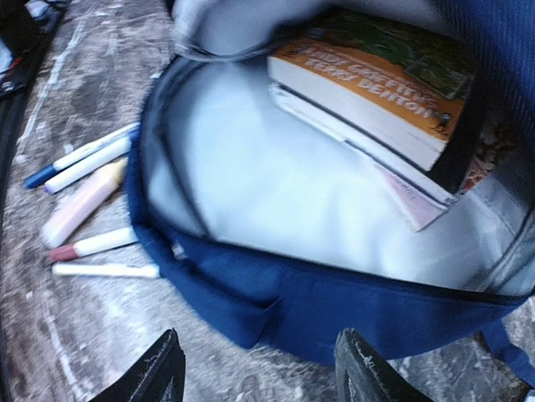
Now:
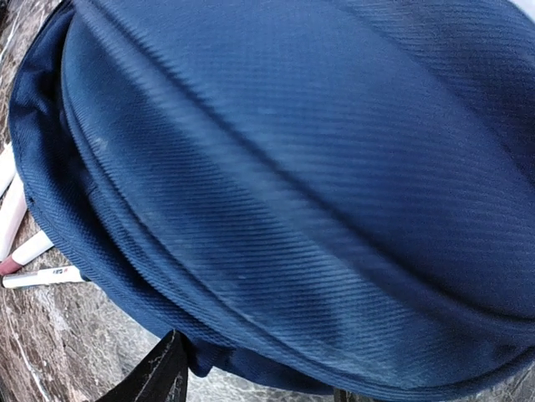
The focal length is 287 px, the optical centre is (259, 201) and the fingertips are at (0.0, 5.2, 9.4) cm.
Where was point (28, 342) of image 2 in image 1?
[66, 325]
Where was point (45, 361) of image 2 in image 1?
[85, 343]
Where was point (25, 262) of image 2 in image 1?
[83, 254]
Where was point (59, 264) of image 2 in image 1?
[129, 261]
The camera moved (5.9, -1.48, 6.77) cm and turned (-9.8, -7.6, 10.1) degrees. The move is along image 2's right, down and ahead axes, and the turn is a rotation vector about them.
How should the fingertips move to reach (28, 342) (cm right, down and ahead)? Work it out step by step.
In image 1: (66, 325)
Lens distortion: too large to triangulate
Estimated depth ≈ 14.5 cm
Right of the camera ≈ -17.1 cm
Down from the camera ≈ 10.4 cm
Offset = (right, down, depth) - fingertips = (-17.1, 10.4, 14.5) - (0.0, 5.2, 9.4) = (-17.1, 5.2, 5.1) cm
Is that point where the fingertips would close? no
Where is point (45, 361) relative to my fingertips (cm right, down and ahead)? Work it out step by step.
In image 1: (85, 343)
Lens distortion: too large to triangulate
Estimated depth ≈ 14.0 cm
Right of the camera ≈ -15.0 cm
Down from the camera ≈ 11.2 cm
Offset = (right, down, depth) - fingertips = (-15.0, 11.2, 14.0) - (0.0, 5.2, 9.4) = (-15.0, 6.0, 4.6) cm
Is that point where the fingertips would close? no
